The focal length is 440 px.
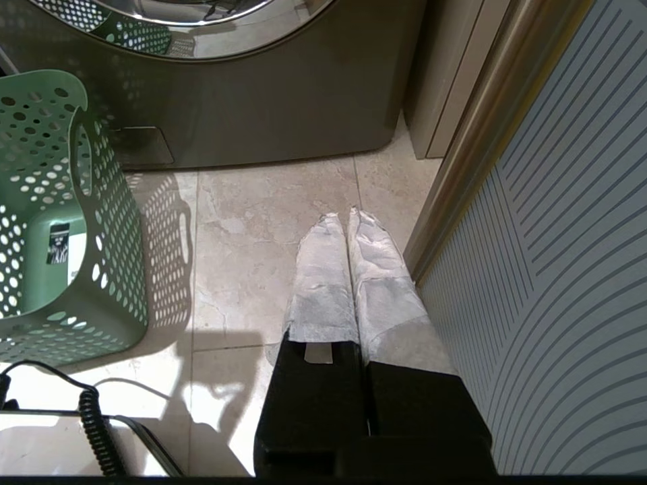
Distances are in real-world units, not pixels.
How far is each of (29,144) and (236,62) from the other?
38.1 cm

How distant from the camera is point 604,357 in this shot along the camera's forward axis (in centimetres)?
27.2

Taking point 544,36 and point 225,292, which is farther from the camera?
point 225,292

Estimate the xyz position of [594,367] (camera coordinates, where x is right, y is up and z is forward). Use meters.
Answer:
(0.173, -0.080, 0.281)

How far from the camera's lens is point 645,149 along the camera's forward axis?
23.1 centimetres

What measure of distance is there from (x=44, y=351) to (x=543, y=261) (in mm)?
653

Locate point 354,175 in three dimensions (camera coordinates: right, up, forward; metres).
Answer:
(0.065, 0.141, 0.921)

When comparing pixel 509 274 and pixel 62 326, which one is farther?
pixel 62 326

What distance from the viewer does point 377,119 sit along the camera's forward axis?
0.85 m

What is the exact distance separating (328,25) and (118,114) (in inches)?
15.81

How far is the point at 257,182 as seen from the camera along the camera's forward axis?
2.969ft

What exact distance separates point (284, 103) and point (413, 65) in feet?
0.89

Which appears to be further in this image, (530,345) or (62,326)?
(62,326)

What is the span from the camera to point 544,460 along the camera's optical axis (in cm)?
34.4

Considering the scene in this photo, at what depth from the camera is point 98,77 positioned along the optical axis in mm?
686

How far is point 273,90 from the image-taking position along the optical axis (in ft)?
2.42

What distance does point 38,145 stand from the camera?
718 mm
